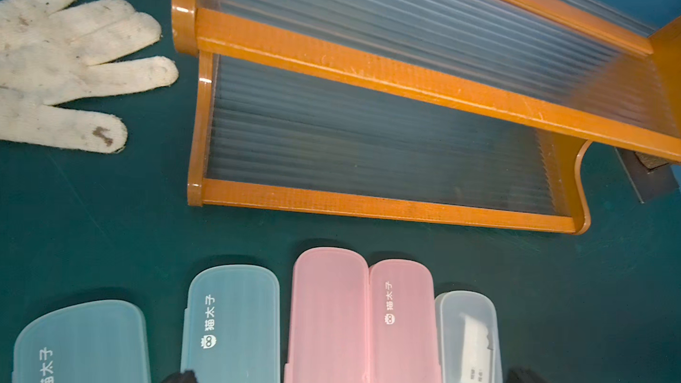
<question>How far must you still advance to be level with the white glove?</question>
<answer>Projected onto the approach axis, the distance from the fingertips to the white glove comes to 22.0 cm.</answer>
<question>Estimate the left/right move needed to align the gripper with the white glove.</question>
<answer>Centering the tool tip on the white glove calls for a sideways translation of 27.1 cm left.</answer>
<question>Would you say the end effector should go up or down, in its camera view, to point directly at the white glove?</question>
<answer>From the wrist cam's viewpoint, getting the tool on the white glove means going up.</answer>
